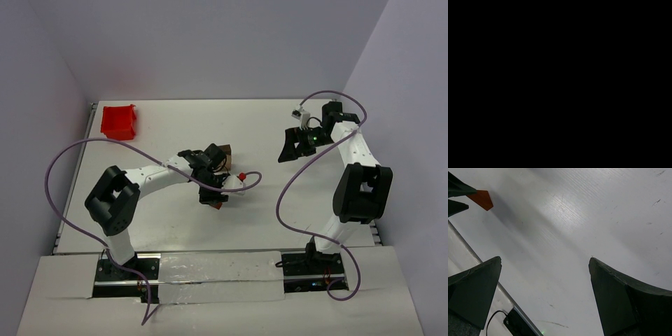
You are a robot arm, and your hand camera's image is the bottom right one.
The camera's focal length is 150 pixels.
1. Operator question: is the wedge at (482, 199) to the gripper's left in this view?
yes
2. How far must the end effector move forward until its tips are level with the wedge at (482, 199)?
8.8 inches
